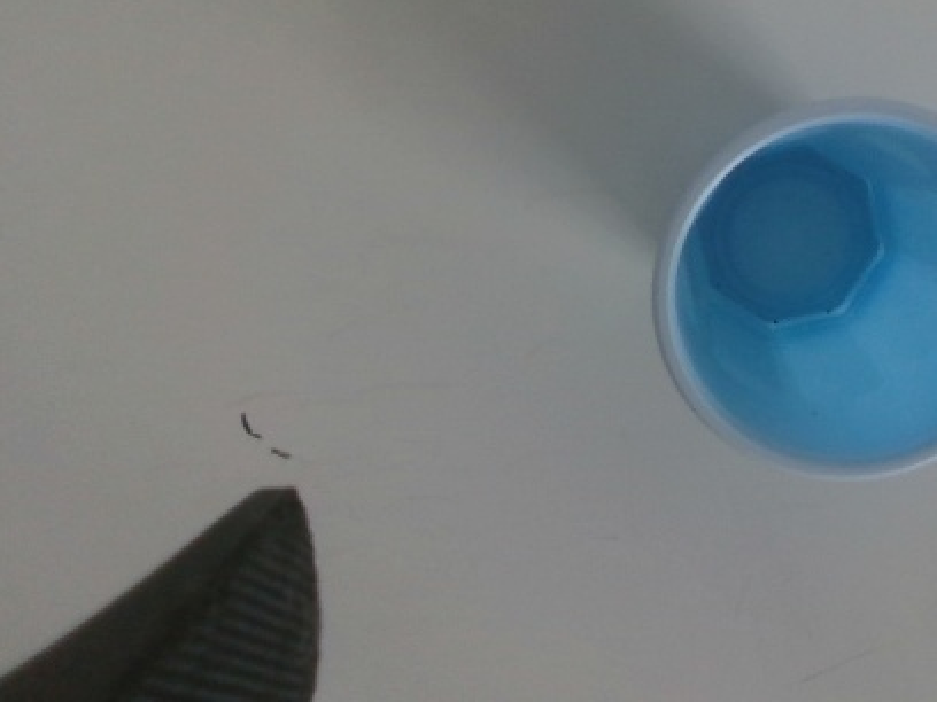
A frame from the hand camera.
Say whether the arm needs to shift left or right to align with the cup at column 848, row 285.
Right.

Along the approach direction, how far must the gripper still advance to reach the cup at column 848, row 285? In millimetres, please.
145 mm.

